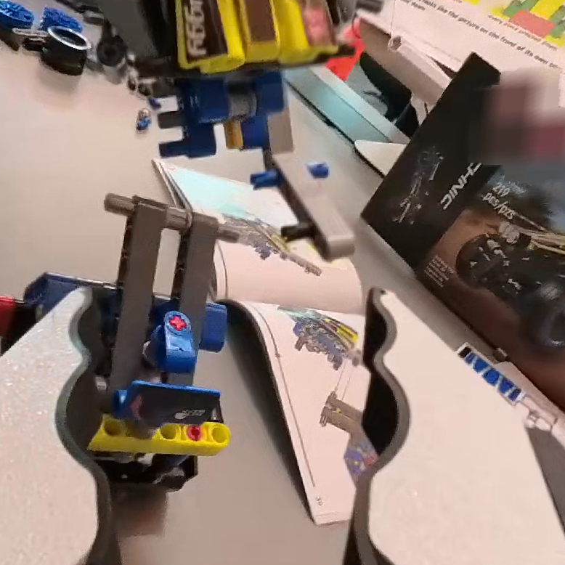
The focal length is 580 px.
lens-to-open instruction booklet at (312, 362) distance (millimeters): 281
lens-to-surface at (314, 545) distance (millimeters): 220
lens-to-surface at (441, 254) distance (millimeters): 450
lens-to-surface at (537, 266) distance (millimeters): 410
